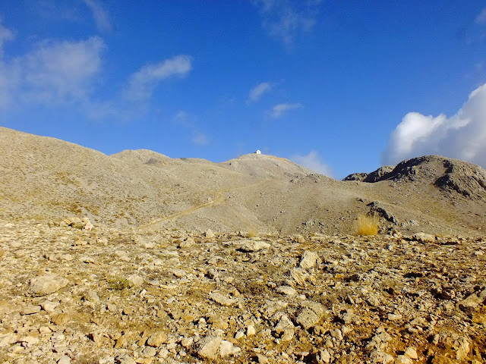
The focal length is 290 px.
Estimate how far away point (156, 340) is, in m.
3.961
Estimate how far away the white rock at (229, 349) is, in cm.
388.1
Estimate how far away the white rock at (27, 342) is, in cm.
370.1
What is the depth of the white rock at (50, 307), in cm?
442.0
